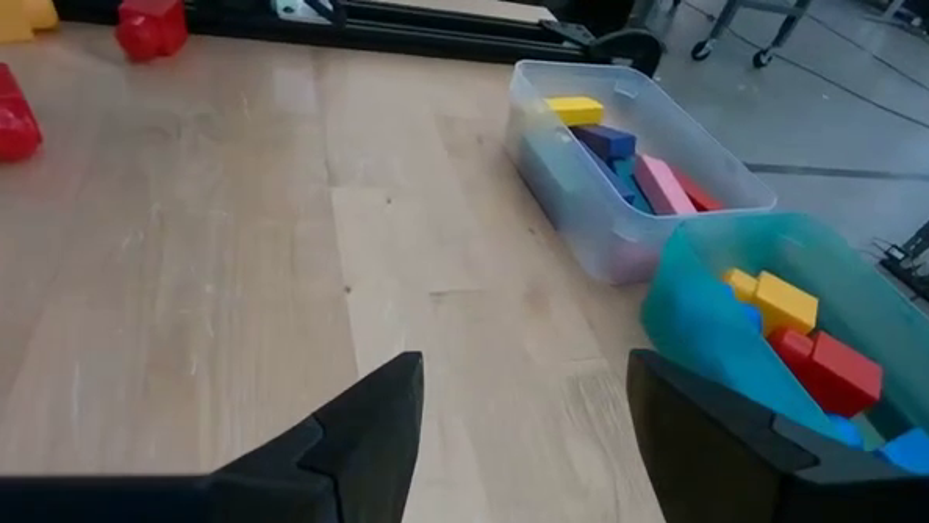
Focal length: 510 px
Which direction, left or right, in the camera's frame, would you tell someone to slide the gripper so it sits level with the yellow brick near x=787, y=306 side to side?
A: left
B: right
B: right
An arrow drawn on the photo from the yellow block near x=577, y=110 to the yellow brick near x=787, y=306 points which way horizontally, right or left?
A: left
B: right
B: right
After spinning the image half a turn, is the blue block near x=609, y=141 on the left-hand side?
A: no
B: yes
B: yes
